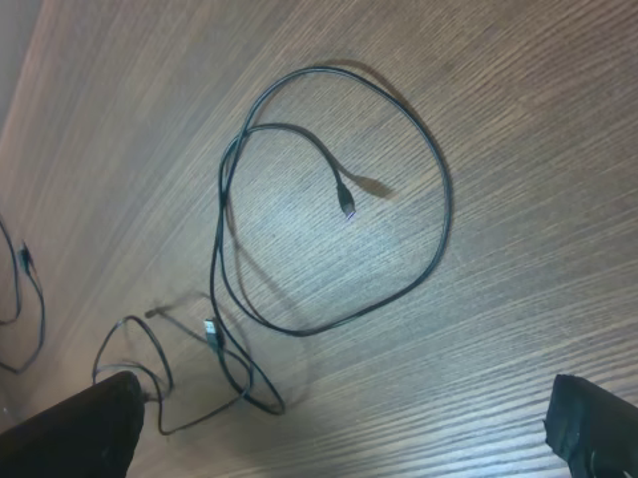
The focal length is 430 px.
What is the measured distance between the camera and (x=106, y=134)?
0.450 metres

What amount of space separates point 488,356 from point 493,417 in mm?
45

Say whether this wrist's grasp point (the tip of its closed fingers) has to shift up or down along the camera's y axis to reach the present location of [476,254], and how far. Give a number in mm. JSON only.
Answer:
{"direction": "up", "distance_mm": 25}

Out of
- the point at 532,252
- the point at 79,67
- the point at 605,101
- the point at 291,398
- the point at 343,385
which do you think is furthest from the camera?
the point at 79,67

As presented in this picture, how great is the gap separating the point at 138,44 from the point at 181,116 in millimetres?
76

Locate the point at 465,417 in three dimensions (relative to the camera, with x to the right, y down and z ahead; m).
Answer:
(0.102, 0.124, 0.291)

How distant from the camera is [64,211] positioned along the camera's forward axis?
54.4 cm

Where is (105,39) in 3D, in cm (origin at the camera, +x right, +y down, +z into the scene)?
(-19.6, -18.5, 41.1)

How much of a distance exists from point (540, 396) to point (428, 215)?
5.19 inches

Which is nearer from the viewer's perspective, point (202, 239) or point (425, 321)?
point (425, 321)

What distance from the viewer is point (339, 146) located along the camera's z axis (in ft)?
0.967

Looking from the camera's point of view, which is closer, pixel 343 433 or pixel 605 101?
pixel 605 101

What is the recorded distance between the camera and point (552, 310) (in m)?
0.239

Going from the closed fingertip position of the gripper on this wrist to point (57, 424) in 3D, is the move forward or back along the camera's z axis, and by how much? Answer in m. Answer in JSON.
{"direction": "back", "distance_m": 0.023}

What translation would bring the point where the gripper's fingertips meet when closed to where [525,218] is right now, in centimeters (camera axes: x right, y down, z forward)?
(11.0, -4.6, 14.0)

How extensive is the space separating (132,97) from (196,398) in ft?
1.040

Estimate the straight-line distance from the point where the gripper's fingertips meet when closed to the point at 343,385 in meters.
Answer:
0.269

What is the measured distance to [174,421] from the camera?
0.523 m

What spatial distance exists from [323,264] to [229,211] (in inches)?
3.98

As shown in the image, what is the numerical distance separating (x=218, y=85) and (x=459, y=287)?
238mm

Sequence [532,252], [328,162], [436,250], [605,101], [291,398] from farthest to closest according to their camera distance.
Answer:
[291,398] → [328,162] → [436,250] → [532,252] → [605,101]

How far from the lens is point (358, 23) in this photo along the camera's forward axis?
10.39 inches

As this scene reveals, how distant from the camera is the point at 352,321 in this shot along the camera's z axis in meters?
0.327

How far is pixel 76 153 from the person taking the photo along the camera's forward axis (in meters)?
0.493

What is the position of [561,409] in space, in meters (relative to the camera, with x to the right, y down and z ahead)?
(0.052, 0.036, 0.088)

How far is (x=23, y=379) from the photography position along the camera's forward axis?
31.01 inches

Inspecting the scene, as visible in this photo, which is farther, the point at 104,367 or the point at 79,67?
the point at 104,367
